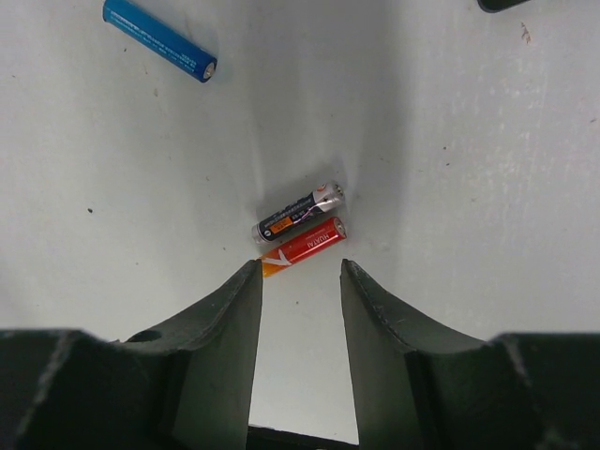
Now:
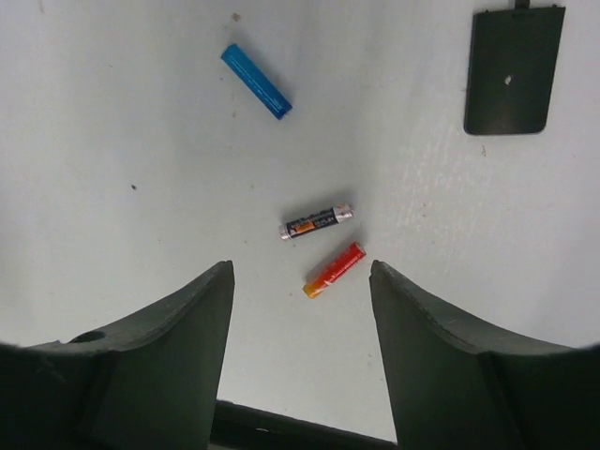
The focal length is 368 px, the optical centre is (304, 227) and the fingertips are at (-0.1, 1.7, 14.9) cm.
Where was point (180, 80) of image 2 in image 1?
[83, 67]
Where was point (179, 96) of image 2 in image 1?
[90, 88]
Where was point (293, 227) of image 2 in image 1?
[267, 226]
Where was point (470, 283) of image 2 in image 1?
[549, 250]
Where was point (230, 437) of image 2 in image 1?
out of view
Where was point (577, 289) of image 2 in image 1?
out of view
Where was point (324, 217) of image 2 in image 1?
[303, 207]
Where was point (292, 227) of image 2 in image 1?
[265, 227]
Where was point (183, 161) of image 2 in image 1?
[124, 167]
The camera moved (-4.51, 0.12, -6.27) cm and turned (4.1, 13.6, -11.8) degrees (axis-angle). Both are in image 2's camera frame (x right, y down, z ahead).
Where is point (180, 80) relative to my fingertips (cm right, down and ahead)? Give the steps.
Match in image 1: (83, 67)
Lens distortion: small
With the camera's turn undone = (83, 67) rotated by (-4.1, -13.6, 11.8) degrees = (-2, 15)
Shift in x = -2 - 180 = -182 px
Pixels from centre = -2 - 304 = -306 px
Depth = (focal length · move right - pixels from centre · move ahead) / shift = (368 · (-4.51) - (-306) · (-6.27)) / (-182) = (-1659.68 - 1918.62) / (-182) = -3578.3 / (-182) = 19.7 cm
Right of the camera = (x - centre x) · depth / focal length = (180 - 304) · 19.7 / 368 = -6.6 cm
Down from the camera = (y - centre y) · depth / focal length = (80 - 227) · 19.7 / 368 = -7.9 cm
Offset = (right, down, depth) - fingertips = (-6.6, -7.9, 19.7) - (-0.1, 1.7, 14.9) = (-6.5, -9.6, 4.8) cm
Between the fingers? no
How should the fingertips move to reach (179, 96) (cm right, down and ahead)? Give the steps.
Match in image 1: (90, 88)
Lens distortion: small
With the camera's turn undone = (90, 88) rotated by (-4.1, -13.6, 11.8) degrees = (1, 39)
Shift in x = 1 - 179 = -178 px
Pixels from centre = 1 - 304 = -303 px
Depth = (focal length · move right - pixels from centre · move ahead) / shift = (368 · (-4.51) - (-303) · (-6.27)) / (-178) = (-1659.68 - 1899.81) / (-178) = -3559.49 / (-178) = 20.0 cm
Right of the camera = (x - centre x) · depth / focal length = (179 - 304) · 20.0 / 368 = -6.8 cm
Down from the camera = (y - centre y) · depth / focal length = (96 - 227) · 20.0 / 368 = -7.1 cm
Offset = (right, down, depth) - fingertips = (-6.8, -7.1, 20.0) - (-0.1, 1.7, 14.9) = (-6.7, -8.8, 5.1) cm
Between the fingers? no
